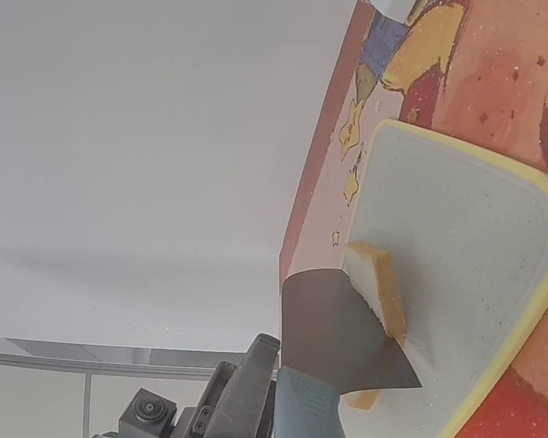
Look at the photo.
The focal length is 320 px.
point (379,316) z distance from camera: 16.8 centimeters
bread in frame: Yes
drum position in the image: Not found
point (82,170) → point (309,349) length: 62.9 centimeters
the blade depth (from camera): 14.9 centimeters
